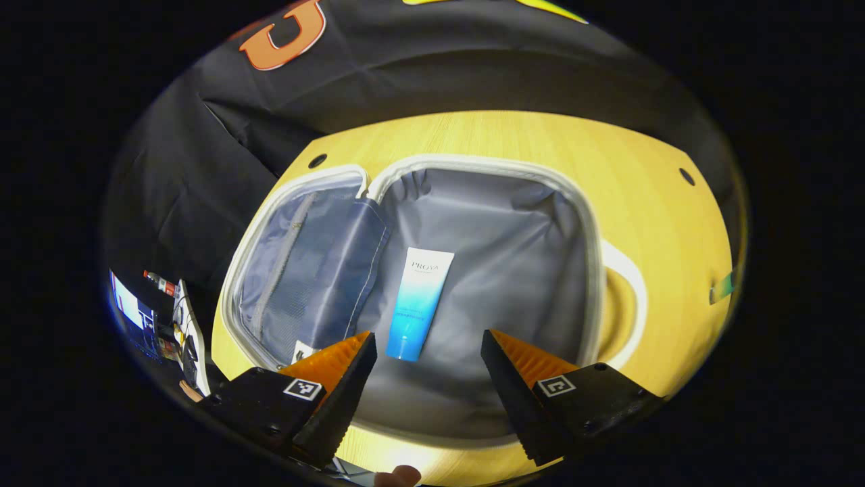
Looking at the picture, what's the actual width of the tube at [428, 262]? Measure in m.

0.036m

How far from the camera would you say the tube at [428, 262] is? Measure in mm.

215mm

